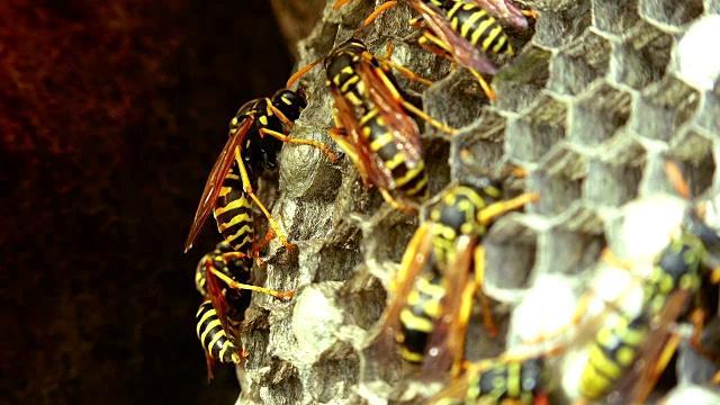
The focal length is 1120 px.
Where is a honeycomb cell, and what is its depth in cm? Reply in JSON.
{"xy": [664, 108], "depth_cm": 8.4}
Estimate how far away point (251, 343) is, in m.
0.11
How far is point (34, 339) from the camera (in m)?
0.11
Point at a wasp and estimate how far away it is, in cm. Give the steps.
Location: (377, 122)
Endpoints: (343, 43), (413, 212)
Size in the image = √((413 - 343)² + (212 - 43)²) = 183 px
True size ≈ 1.5 cm
Distance = focal length · true size / size in the image = 1120 · 1.5 / 183 = 9.2 cm
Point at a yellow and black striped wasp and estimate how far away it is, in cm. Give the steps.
Location: (446, 276)
Endpoints: (414, 361), (482, 177)
Size in the image = √((482 - 414)² + (361 - 177)²) = 196 px
True size ≈ 1.5 cm
Distance = focal length · true size / size in the image = 1120 · 1.5 / 196 = 8.6 cm
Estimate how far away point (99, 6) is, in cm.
11.3
